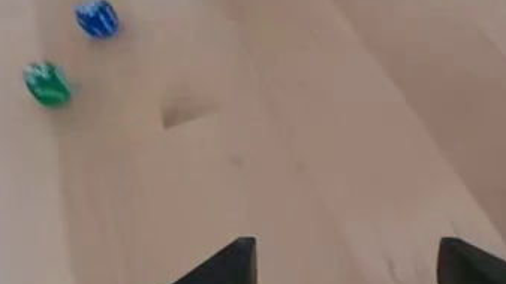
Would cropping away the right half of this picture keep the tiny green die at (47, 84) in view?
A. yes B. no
A
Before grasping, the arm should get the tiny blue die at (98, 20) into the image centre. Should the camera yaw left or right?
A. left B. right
A
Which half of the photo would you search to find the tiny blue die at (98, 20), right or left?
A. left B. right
A
